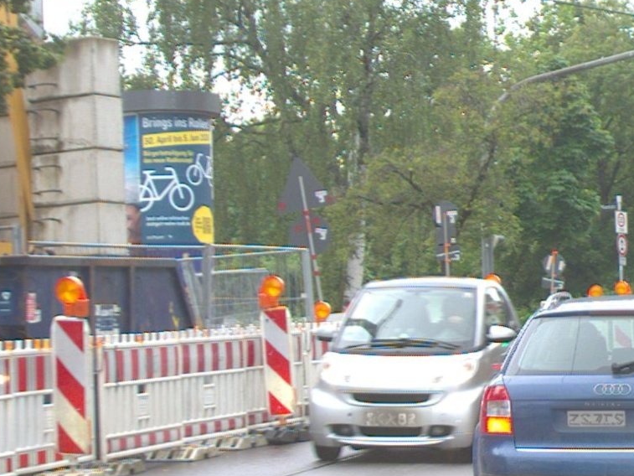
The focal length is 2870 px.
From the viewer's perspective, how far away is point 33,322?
20.7 meters

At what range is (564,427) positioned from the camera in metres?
15.0

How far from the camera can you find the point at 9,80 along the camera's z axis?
27131mm

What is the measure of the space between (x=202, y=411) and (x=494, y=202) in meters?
22.9

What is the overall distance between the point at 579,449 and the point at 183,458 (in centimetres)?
994

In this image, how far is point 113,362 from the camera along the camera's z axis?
21615mm

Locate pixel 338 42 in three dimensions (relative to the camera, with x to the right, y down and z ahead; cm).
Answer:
(41, -368, 5462)

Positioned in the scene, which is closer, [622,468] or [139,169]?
[622,468]

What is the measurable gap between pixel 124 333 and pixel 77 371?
3173 millimetres

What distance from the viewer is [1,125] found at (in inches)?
1314

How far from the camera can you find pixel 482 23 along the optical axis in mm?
57168

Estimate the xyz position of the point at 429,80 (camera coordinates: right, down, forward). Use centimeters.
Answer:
(215, -302, 5515)

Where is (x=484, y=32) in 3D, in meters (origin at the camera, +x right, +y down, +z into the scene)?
(3.42, -4.17, 58.83)

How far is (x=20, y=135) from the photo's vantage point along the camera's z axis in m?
33.4

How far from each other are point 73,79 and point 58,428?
11.2 m

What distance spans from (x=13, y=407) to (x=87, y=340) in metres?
1.45

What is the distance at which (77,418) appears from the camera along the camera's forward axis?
2149cm

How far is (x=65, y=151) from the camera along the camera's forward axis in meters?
32.2

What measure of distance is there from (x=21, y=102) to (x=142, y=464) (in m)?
5.66
